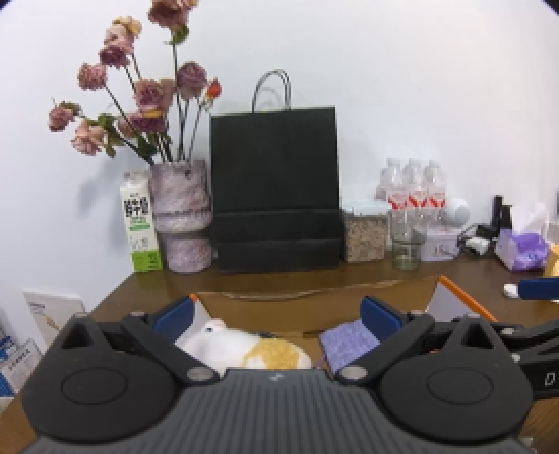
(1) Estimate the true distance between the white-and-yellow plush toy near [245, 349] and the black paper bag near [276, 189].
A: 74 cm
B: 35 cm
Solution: B
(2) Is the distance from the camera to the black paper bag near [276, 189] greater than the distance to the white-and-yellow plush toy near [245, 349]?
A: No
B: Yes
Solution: B
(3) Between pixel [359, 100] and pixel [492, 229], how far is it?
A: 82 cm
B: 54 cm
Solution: B
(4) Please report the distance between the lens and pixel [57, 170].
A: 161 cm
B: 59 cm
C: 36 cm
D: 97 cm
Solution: B
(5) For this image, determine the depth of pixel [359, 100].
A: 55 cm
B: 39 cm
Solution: A
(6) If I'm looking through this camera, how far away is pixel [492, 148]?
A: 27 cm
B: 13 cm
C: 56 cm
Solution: C
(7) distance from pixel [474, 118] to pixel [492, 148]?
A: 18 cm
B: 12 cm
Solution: B
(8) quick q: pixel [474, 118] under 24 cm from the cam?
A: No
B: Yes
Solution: A
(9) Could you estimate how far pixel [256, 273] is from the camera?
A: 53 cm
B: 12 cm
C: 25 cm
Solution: A
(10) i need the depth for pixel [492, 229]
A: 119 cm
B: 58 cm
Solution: B
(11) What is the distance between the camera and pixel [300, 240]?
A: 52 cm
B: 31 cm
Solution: A
